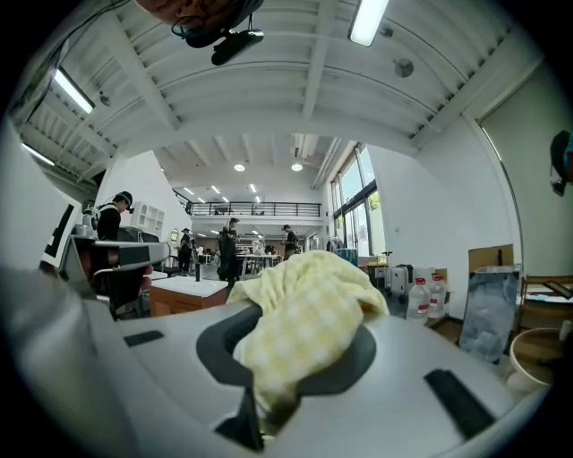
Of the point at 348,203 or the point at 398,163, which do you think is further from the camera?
the point at 348,203

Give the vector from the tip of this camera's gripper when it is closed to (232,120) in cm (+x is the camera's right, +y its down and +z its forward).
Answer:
(-76.1, -153.1, 136.6)

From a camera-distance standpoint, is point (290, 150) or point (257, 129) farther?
point (290, 150)

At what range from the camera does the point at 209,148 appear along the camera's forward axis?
5.486 m

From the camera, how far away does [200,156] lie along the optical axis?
566.5 cm

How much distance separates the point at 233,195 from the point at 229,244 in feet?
18.629

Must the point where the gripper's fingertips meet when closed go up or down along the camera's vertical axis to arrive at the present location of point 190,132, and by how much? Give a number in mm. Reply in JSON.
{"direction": "up", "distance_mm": 1440}

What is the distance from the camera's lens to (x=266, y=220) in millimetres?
7470

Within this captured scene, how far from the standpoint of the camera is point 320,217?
298.15 inches

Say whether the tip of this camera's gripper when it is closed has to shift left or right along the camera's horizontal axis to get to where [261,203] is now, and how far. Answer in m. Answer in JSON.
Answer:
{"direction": "left", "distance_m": 1.471}

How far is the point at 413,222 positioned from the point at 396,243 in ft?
1.979

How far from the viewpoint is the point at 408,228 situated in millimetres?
2043

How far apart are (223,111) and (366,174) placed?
14.010 feet

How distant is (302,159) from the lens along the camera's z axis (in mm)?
6376

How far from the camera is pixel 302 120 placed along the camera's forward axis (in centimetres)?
151.1

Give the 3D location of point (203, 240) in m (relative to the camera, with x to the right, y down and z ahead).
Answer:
(-5.436, 0.774, 7.785)

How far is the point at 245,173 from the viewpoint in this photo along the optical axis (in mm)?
7042

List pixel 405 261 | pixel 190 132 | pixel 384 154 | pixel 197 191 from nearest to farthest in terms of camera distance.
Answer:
pixel 190 132, pixel 405 261, pixel 384 154, pixel 197 191

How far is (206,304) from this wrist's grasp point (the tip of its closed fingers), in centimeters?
108.8

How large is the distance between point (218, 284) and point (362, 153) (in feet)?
17.592

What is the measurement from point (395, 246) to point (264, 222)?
20.649ft

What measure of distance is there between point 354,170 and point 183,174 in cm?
910.2

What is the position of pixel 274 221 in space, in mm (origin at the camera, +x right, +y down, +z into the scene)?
(-793, -379, 7508)

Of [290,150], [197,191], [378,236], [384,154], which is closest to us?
[384,154]

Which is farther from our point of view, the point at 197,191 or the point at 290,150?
the point at 197,191

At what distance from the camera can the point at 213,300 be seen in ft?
3.140

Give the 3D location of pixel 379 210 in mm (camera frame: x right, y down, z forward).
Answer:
(2587, -500, 3410)
